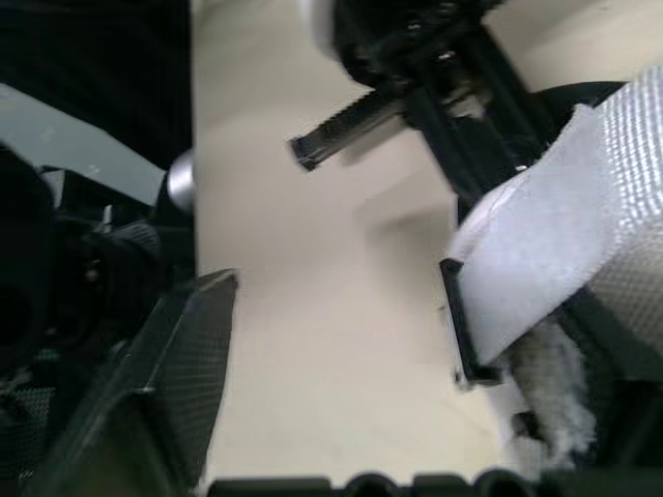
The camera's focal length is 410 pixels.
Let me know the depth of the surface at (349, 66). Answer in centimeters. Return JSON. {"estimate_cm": 13.4}
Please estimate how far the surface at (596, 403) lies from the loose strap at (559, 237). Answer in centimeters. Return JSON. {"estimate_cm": 2.7}
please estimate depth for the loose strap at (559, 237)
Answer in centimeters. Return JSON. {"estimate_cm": 6.9}
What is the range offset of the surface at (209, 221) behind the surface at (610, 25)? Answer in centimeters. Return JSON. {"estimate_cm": 7.5}
